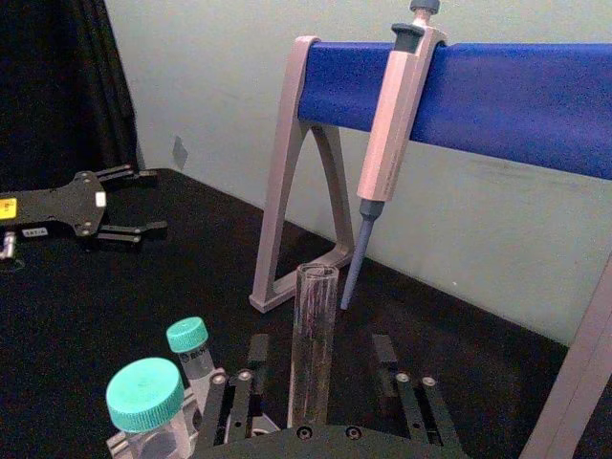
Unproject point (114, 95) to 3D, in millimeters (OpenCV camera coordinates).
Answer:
(-444, -316, 875)

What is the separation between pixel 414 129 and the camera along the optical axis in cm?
27.3

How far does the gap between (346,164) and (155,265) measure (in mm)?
292

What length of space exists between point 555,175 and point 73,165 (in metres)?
0.974

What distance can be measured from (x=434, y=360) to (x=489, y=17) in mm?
314

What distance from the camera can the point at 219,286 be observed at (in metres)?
0.466

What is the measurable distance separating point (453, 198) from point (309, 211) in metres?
0.236

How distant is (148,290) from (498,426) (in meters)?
0.392

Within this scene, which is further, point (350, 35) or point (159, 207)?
point (159, 207)

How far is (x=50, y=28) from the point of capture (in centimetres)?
79.0

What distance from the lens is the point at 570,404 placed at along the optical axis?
0.721 feet

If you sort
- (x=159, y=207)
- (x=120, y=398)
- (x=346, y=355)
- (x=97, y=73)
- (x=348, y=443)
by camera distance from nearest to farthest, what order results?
1. (x=348, y=443)
2. (x=120, y=398)
3. (x=346, y=355)
4. (x=159, y=207)
5. (x=97, y=73)

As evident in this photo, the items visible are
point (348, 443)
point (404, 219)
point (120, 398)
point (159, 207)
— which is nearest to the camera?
point (348, 443)

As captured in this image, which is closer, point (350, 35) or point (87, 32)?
point (350, 35)

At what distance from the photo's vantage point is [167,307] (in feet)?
1.418

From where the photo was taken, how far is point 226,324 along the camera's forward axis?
406 mm

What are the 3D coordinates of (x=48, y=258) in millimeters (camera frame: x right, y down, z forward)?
(-363, 41, 530)

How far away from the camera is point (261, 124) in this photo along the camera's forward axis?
59.8 centimetres

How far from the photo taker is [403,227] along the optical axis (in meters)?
0.467

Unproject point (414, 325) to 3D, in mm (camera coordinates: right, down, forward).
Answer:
(117, 101, 398)

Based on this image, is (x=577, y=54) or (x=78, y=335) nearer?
(x=577, y=54)

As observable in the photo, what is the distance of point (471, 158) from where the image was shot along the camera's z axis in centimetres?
38.1

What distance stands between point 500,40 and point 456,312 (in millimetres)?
272
